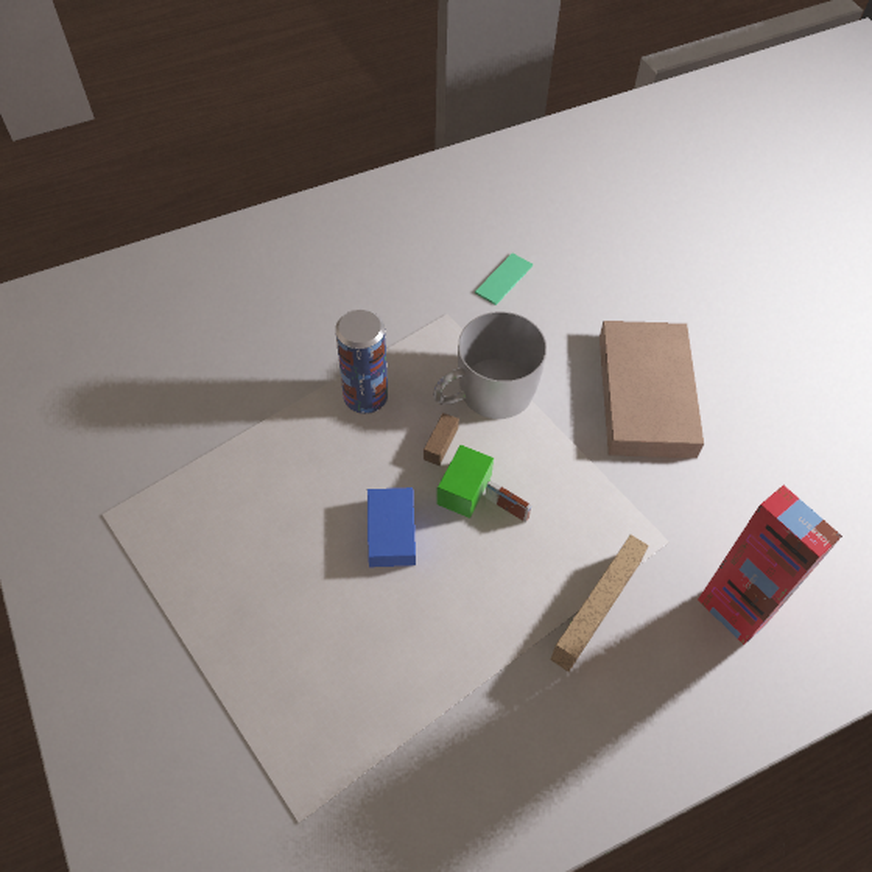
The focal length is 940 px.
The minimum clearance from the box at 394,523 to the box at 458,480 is 2.6 cm.
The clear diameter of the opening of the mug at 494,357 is 9.7 cm.
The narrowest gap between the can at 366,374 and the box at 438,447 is 7.1 cm.
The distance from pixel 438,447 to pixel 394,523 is 10.8 cm.
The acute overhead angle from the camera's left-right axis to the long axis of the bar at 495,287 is 53°.
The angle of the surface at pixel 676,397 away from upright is 90°.
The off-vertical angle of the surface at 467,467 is 90°.
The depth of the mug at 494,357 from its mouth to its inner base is 8.1 cm.
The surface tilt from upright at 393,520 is 90°.
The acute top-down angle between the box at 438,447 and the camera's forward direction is 22°.
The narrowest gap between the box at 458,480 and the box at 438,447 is 1.8 cm.
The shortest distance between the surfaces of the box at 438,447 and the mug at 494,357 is 0.9 cm.
